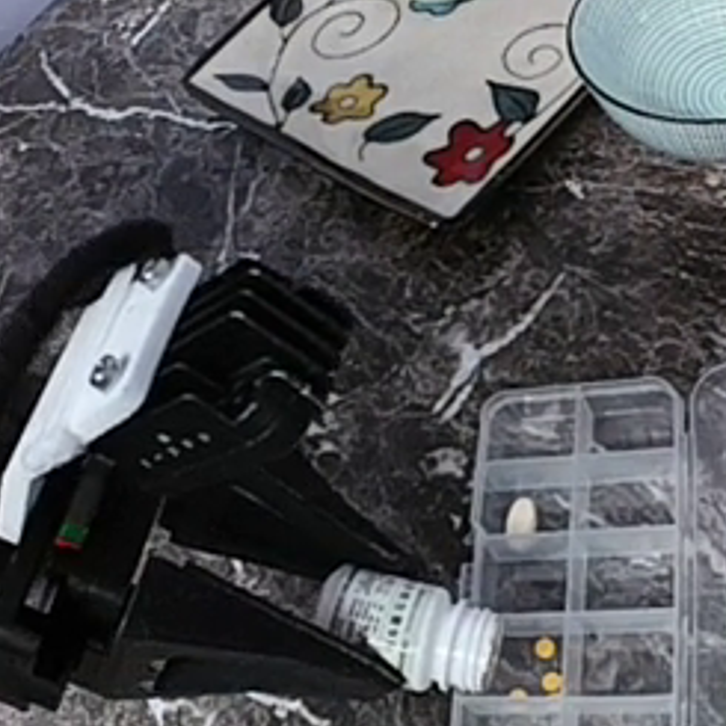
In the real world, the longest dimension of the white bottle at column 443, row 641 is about 4.8 cm.
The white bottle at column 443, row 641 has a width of 2.3 cm.
